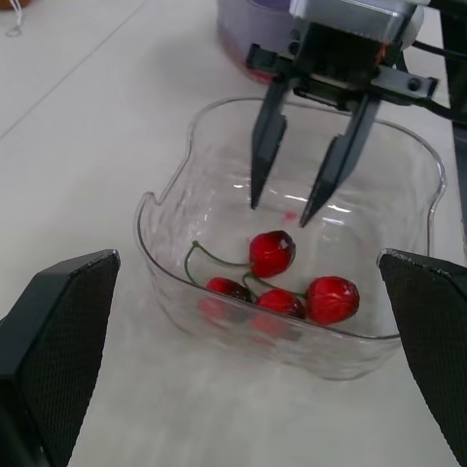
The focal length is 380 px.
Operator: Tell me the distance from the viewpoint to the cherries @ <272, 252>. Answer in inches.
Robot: 9.1
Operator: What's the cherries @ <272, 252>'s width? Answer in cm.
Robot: 2.8
